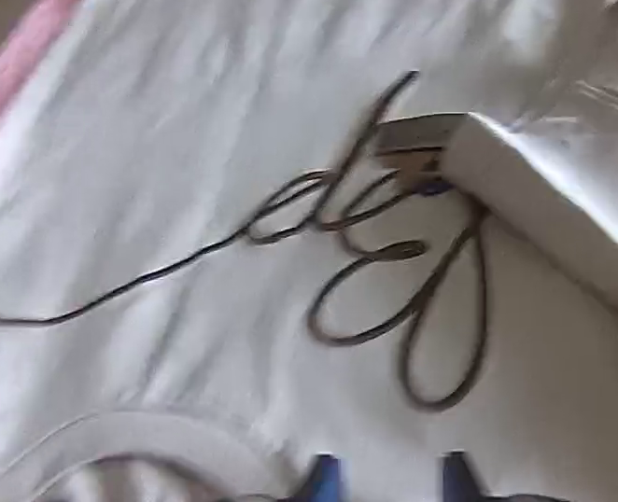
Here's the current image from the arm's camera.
Q1. Find the distance between point 360,203 and the camera.
(A) 6.7 in
(B) 11.0 in
A1. (B) 11.0 in

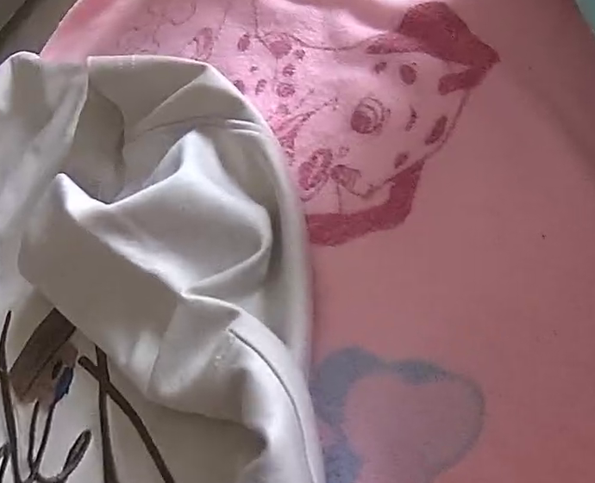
Q2. Find the distance between point 465,428 and the camera.
(A) 5.8 in
(B) 21.4 in
(C) 11.2 in
A2. (A) 5.8 in

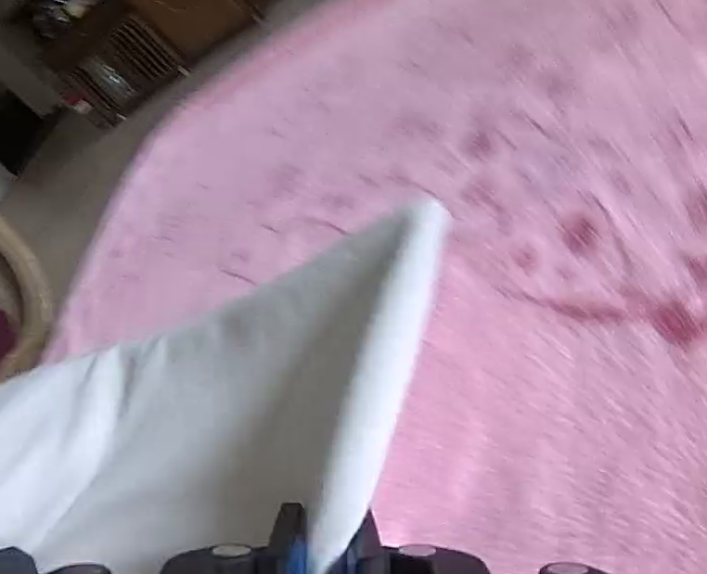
Q3. Find the distance between point 95,202 and the camera.
(A) 78.1 in
(B) 41.0 in
A3. (A) 78.1 in

